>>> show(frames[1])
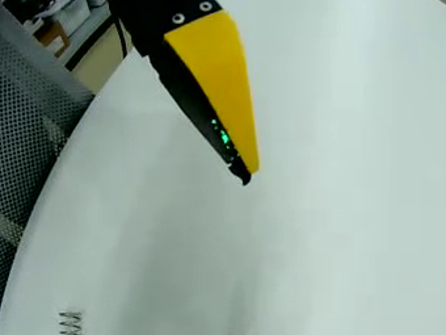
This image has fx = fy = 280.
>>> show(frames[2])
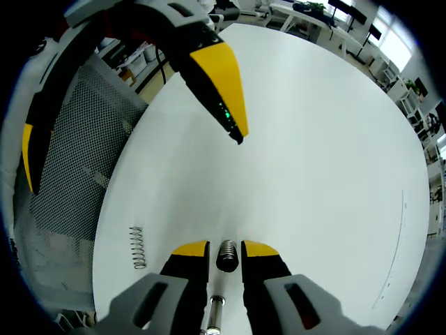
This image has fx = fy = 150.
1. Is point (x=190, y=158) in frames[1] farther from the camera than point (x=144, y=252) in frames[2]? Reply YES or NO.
YES.
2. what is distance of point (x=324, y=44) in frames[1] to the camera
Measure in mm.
256 mm.
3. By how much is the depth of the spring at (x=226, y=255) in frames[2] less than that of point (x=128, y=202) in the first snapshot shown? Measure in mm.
92 mm.
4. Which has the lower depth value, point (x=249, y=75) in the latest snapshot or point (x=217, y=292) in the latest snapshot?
Point (x=217, y=292) in the latest snapshot.
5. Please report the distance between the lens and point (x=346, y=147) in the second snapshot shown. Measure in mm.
176 mm.
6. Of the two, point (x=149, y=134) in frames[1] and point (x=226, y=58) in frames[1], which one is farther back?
Point (x=149, y=134) in frames[1].
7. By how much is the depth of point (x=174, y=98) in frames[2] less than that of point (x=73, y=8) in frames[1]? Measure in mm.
1051 mm.
